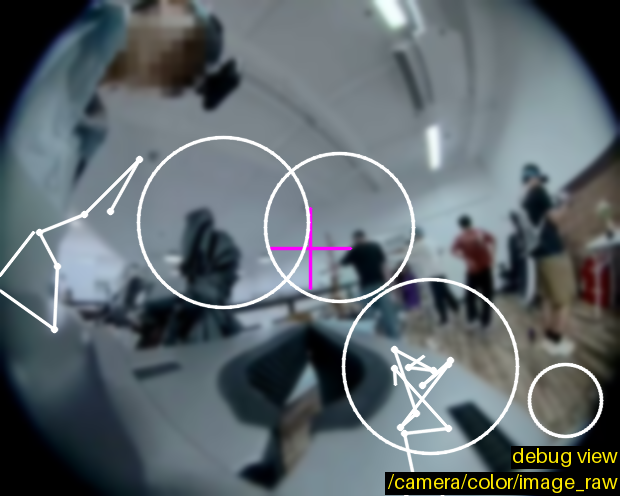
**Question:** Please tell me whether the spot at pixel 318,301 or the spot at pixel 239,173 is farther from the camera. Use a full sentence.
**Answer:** From the camera's viewpoint, the farther of the spot at pixel 318,301 and the spot at pixel 239,173 is the spot at pixel 318,301.

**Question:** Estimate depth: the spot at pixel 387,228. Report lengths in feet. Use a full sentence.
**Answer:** The distance between the camera and the spot at pixel 387,228 comes out to 12.7 ft.

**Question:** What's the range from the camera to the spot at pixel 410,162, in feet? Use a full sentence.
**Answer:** The spot at pixel 410,162 appears at a camera distance of 10.0 ft.

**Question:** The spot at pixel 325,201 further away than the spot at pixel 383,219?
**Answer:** Yes.

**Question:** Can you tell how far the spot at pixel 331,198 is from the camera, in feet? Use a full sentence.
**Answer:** The camera is separated from the spot at pixel 331,198 by 15.2 ft.

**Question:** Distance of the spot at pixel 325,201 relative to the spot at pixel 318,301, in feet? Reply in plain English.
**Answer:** Straight-line distance, the spot at pixel 318,301 to the spot at pixel 325,201: 11.0 ft.

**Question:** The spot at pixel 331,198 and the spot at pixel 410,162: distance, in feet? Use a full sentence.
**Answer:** The actual distance between the spot at pixel 331,198 and the spot at pixel 410,162 is close to 8.3 ft.

